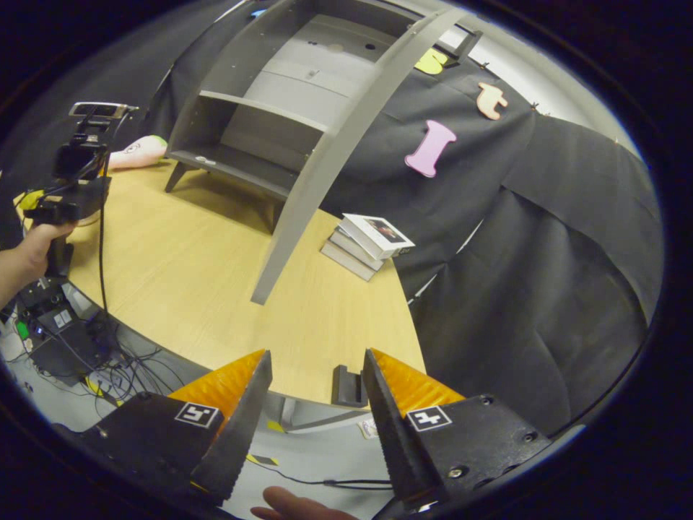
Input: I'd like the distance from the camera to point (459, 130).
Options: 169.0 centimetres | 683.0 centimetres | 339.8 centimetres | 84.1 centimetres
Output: 84.1 centimetres
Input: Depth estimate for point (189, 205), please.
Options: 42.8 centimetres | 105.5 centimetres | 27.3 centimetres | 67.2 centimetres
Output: 42.8 centimetres
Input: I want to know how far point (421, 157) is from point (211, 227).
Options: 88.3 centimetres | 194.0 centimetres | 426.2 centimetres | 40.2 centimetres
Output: 88.3 centimetres
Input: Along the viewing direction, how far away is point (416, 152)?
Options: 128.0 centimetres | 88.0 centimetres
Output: 88.0 centimetres
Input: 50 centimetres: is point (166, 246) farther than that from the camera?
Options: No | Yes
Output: No
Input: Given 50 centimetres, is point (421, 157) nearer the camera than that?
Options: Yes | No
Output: No
